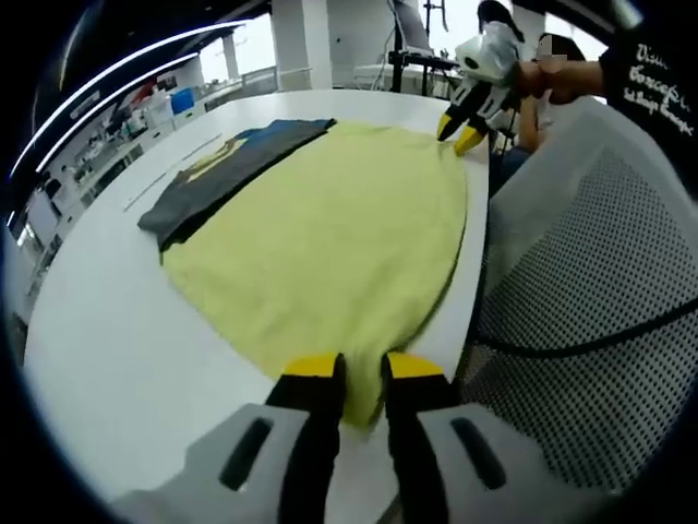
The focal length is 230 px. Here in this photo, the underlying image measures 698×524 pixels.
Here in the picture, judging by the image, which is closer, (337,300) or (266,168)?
(337,300)

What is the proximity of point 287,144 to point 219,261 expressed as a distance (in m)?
0.219

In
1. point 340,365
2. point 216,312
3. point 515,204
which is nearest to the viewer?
point 340,365

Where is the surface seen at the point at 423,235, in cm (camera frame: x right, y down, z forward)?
(5.2, -1.8, 18.2)

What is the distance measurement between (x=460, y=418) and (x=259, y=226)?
205 mm

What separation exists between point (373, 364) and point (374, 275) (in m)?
0.062

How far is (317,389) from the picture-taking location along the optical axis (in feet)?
0.266

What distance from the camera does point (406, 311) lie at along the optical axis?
13.8 centimetres

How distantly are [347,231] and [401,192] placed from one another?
7.5 cm

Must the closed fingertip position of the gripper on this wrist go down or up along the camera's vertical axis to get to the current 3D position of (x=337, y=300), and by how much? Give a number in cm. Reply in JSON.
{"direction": "up", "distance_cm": 2.2}

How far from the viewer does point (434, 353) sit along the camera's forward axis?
12.3cm

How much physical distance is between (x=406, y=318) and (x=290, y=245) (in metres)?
0.106

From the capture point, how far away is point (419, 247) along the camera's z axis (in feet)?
0.569

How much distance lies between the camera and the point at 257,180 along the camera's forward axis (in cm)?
25.1

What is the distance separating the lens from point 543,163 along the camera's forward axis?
14.1 centimetres

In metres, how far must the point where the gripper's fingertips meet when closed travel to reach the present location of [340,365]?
0.019

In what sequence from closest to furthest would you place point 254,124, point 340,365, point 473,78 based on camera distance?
1. point 340,365
2. point 473,78
3. point 254,124

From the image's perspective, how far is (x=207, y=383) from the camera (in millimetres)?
109

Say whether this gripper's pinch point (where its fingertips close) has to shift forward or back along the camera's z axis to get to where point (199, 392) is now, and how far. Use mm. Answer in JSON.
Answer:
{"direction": "back", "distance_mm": 20}

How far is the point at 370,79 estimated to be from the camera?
2320 mm

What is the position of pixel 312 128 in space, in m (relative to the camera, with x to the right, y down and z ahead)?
(-0.079, -0.218, 0.339)

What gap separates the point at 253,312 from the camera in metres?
0.141

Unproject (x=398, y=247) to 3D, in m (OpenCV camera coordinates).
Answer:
(0.030, -0.008, 0.174)

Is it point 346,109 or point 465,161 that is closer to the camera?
point 465,161

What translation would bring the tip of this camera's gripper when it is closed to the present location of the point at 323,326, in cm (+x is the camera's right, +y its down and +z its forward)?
(-2.0, -0.8, 1.1)

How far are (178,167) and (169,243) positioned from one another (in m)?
0.296
